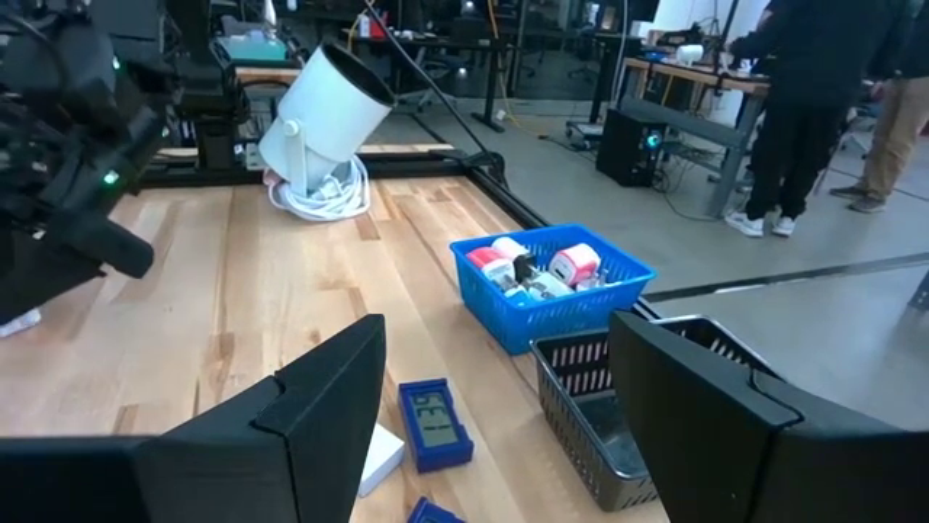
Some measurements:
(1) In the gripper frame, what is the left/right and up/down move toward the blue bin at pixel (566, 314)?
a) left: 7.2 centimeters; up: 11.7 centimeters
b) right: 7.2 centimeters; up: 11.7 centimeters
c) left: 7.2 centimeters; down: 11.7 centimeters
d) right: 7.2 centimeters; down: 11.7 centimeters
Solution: d
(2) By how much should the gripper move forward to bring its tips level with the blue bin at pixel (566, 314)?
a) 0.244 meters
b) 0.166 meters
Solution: a
